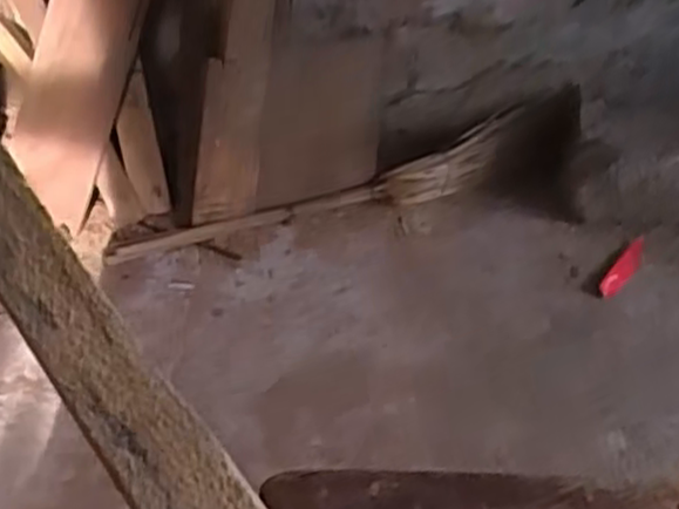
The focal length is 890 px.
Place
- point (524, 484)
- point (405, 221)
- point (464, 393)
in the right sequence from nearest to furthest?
1. point (524, 484)
2. point (464, 393)
3. point (405, 221)

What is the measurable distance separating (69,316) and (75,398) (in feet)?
0.162

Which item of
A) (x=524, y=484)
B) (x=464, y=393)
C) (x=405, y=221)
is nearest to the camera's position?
(x=524, y=484)

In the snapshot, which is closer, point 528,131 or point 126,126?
point 126,126

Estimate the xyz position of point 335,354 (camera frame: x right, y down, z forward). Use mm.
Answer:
(-6, 175, 1552)

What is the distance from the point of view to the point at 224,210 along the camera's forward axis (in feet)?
5.541

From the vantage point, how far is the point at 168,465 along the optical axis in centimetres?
38.4

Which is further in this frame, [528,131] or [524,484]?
[528,131]

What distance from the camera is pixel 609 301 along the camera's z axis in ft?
5.646

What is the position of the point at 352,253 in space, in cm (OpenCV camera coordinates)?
(2.4, -0.1, 170.4)

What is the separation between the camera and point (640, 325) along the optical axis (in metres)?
1.696

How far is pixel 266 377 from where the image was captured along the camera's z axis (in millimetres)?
1513

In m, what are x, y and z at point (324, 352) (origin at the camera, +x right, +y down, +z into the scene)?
(-0.027, 0.170, 1.547)

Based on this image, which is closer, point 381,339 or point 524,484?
point 524,484

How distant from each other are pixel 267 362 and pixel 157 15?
0.642 metres

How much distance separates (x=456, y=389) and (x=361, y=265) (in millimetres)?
295

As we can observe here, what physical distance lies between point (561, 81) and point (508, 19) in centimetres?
21.1

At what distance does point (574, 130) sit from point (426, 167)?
0.311 meters

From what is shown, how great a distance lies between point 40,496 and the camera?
1340 millimetres

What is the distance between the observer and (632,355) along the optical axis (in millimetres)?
1654

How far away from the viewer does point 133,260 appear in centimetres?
163.3

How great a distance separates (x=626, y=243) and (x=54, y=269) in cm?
154.0

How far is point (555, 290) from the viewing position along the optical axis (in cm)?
171.7
